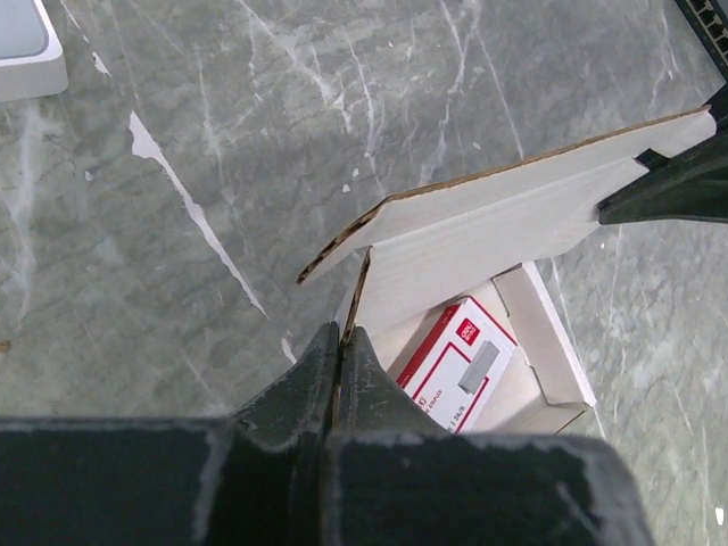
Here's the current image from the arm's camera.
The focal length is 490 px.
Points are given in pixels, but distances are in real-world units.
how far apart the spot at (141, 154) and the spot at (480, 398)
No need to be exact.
7 inches

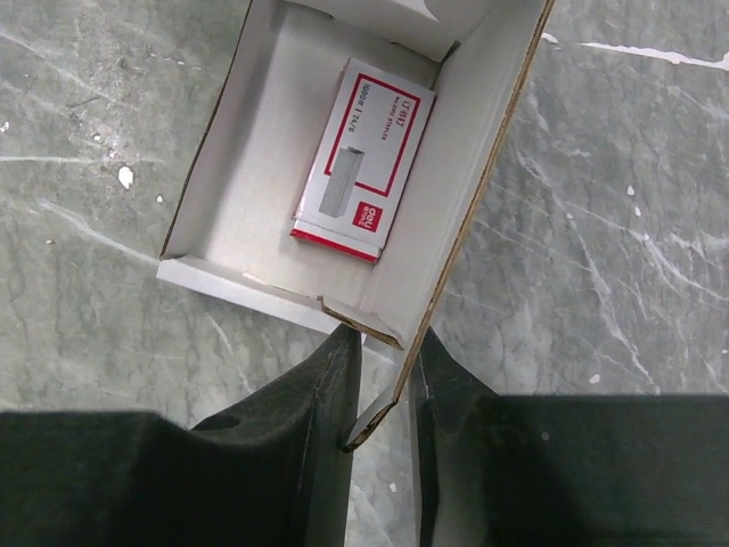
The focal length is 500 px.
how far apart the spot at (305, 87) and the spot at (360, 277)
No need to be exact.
3 inches

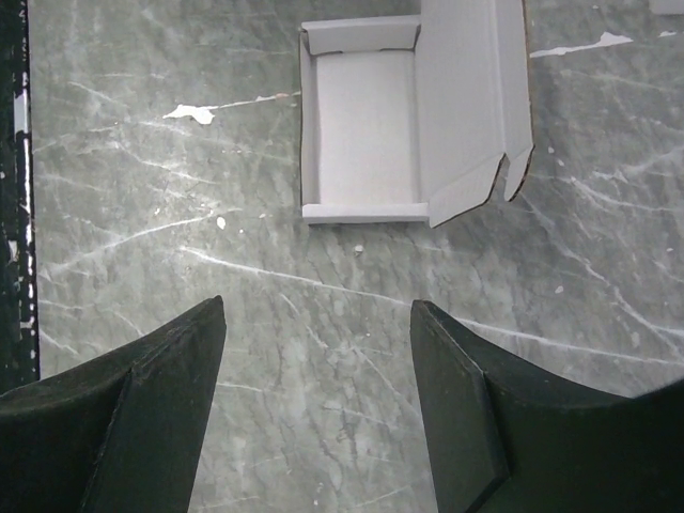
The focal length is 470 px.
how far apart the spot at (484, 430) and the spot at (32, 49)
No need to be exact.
16 inches

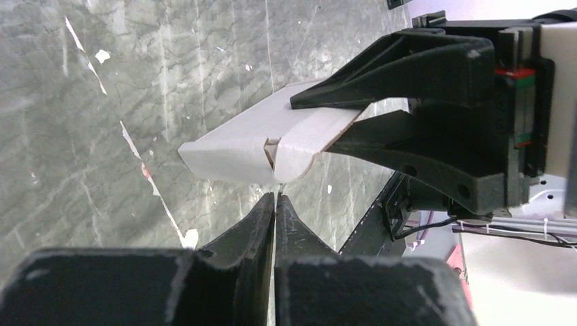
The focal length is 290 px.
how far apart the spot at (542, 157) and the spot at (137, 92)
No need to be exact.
8 inches

